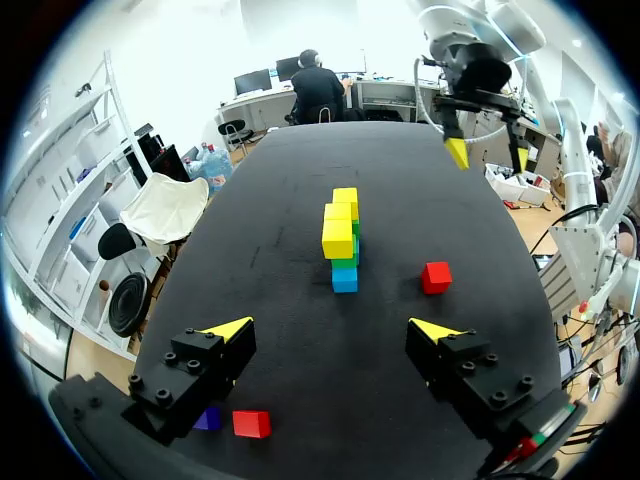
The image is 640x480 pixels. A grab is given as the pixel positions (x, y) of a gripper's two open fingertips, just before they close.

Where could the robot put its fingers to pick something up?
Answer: [[319, 228], [360, 231]]

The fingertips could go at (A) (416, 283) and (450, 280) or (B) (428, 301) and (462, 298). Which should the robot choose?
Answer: A

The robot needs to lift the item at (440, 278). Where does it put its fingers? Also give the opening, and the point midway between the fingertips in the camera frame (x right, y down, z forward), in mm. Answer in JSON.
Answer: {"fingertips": [[411, 270], [453, 296]], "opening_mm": 70, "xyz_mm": [137, 52, 254]}

